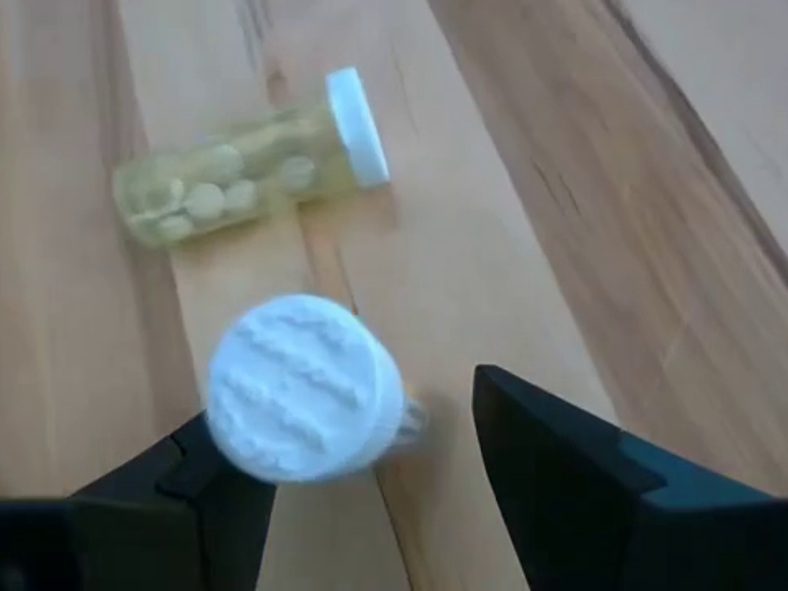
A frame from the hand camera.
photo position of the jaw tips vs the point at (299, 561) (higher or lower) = higher
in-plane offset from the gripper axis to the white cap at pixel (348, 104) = 0.01 m to the left, 0.05 m up
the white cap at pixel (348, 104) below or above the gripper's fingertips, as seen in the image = above
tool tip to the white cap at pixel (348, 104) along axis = 0.03 m
